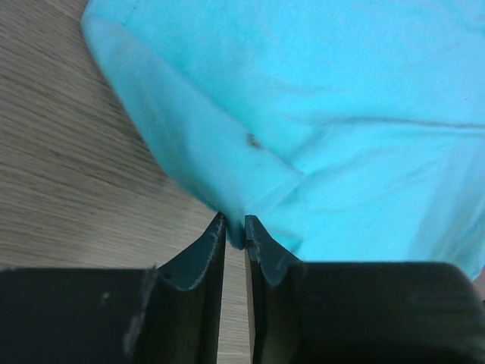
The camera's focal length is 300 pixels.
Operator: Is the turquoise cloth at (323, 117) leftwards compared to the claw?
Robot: no
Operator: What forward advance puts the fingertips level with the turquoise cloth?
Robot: roughly 115 mm
